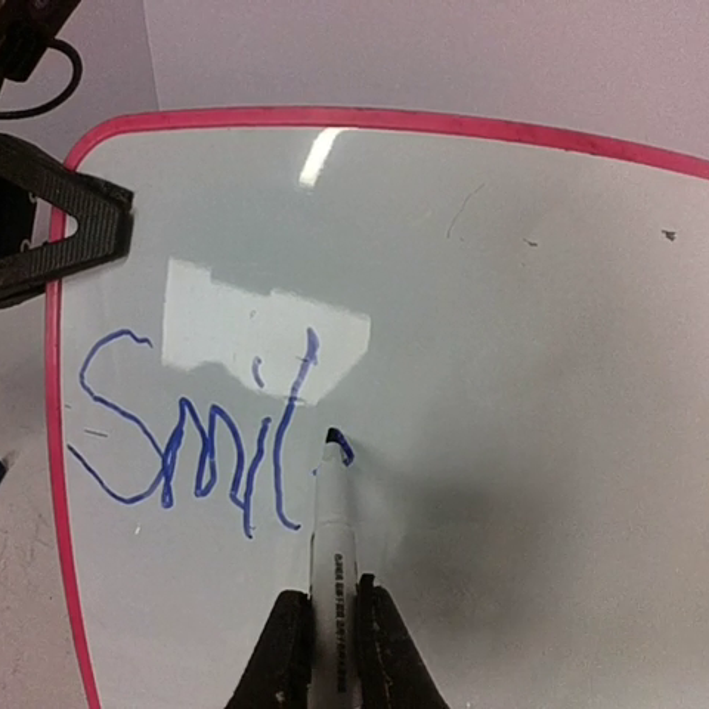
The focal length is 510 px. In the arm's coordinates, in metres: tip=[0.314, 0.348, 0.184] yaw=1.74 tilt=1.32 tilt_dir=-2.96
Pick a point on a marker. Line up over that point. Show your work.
Marker: at (333, 690)
Spot straight below the gripper: (341, 610)
Error right in the image ≈ -0.001 m
Error up in the image ≈ -0.020 m
Image right, in the arm's axes = (cos(yaw), sin(yaw)) = (cos(1.74), sin(1.74)) = (-0.168, 0.986)
Image up, in the arm's axes = (-sin(yaw), cos(yaw)) = (-0.986, -0.168)
Move = error right × image right + error up × image up = -0.001 × (-0.168, 0.986) + (-0.020) × (-0.986, -0.168) = (0.020, 0.002) m
Goal = tip + move = (0.314, 0.348) + (0.020, 0.002) = (0.334, 0.350) m
Distance to move = √(0.020² + 0.002²) = 0.02010 m
Already lined up (within 0.02 m)? 0.02010 ≥ 0.02, so no
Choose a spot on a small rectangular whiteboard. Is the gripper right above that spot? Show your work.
Small rectangular whiteboard: at (550, 325)
Spot straight below the gripper: (341, 610)
Error right in the image ≈ 0.058 m
Error up in the image ≈ 0.064 m
Image right, in the arm's axes = (cos(yaw), sin(yaw)) = (cos(1.74), sin(1.74)) = (-0.168, 0.986)
Image up, in the arm's axes = (-sin(yaw), cos(yaw)) = (-0.986, -0.168)
Move = error right × image right + error up × image up = 0.058 × (-0.168, 0.986) + 0.064 × (-0.986, -0.168) = (-0.073, 0.046) m
Goal = tip + move = (0.314, 0.348) + (-0.073, 0.046) = (0.241, 0.394) m
Distance to move = √((-0.073)² + 0.046²) = 0.086 m
Lined up (within 0.02 m)? 0.086 ≥ 0.02, so no
